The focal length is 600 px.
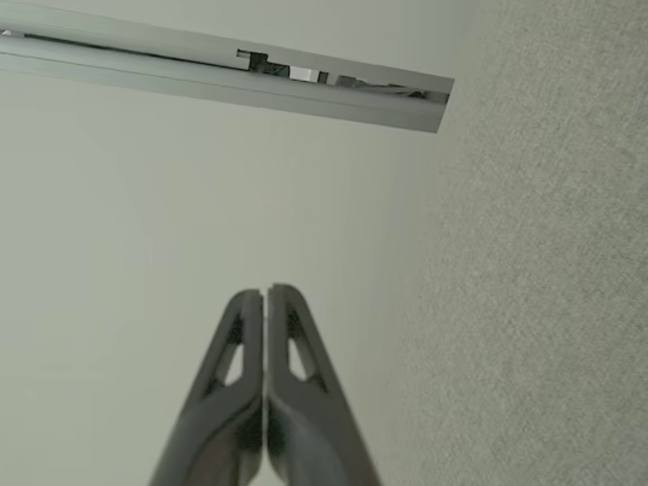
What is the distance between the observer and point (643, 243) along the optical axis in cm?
20.0

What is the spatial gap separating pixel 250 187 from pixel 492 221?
0.458 m

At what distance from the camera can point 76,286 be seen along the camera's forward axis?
0.743m

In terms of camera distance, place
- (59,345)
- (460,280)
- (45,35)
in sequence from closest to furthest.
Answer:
(460,280)
(45,35)
(59,345)

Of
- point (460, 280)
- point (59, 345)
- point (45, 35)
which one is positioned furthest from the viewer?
point (59, 345)

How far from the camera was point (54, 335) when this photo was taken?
0.769 meters

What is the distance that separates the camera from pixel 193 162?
0.694 meters

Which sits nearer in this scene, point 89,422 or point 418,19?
point 418,19

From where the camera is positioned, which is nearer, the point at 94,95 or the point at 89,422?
the point at 94,95

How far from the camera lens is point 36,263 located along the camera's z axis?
722 millimetres

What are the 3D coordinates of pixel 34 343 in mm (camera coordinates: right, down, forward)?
(-394, 135, 770)

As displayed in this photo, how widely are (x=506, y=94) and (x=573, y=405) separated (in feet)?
0.515

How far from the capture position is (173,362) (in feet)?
2.659

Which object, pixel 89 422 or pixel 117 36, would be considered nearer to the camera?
pixel 117 36

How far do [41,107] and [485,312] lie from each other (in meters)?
0.564

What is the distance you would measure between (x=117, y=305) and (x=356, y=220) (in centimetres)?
33.2

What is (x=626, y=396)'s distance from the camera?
0.646 ft

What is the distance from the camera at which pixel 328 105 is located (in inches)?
26.91

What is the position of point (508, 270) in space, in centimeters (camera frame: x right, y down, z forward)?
(8.1, 1.2, 27.4)

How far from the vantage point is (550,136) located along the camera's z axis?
10.17 inches

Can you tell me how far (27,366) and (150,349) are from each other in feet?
0.572

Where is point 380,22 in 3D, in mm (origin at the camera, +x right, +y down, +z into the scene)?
(59, -238, 650)

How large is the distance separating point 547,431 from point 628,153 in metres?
0.105
